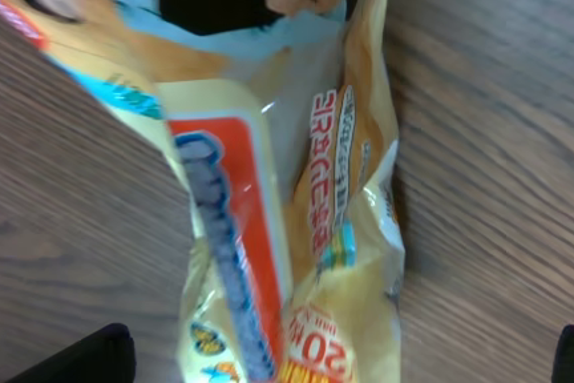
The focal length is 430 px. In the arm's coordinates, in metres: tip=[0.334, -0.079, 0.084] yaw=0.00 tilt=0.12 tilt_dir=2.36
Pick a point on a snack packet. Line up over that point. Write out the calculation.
Snack packet: at (219, 48)
Spot straight below the gripper: (350, 232)
Gap right in the image ≈ -0.024 m
Gap up in the image ≈ 0.063 m
Image right, in the arm's axes = (cos(yaw), sin(yaw)) = (cos(0.00), sin(0.00)) = (1.000, 0.000)
Image up, in the arm's axes = (-sin(yaw), cos(yaw)) = (0.000, 1.000)
Move = gap right × image right + gap up × image up = -0.024 × (1.000, 0.000) + 0.063 × (0.000, 1.000) = (-0.024, 0.063) m
Goal = tip + move = (0.334, -0.079) + (-0.024, 0.063) = (0.310, -0.016) m
Distance to move = √((-0.024)² + 0.063²) = 0.067 m
Lined up to begin with (within 0.02 m)? 0.067 ≥ 0.02, so no
